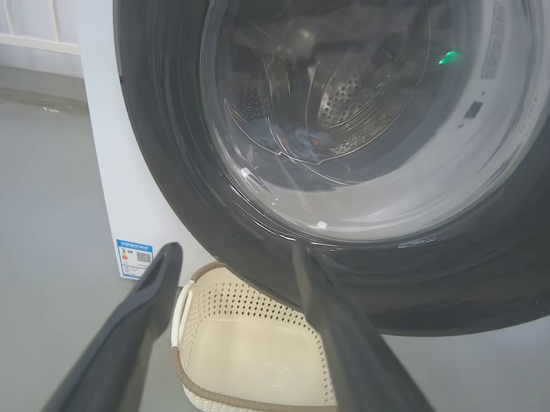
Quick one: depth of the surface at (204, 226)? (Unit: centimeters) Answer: About 37.9 cm
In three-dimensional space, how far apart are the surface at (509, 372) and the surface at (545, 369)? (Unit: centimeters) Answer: About 10.7 cm
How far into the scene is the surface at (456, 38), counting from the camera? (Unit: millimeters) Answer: About 324 mm
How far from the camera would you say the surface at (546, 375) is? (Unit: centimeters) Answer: About 63.2 cm
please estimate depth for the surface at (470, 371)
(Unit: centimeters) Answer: About 59.9 cm
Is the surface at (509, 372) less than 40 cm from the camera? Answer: No
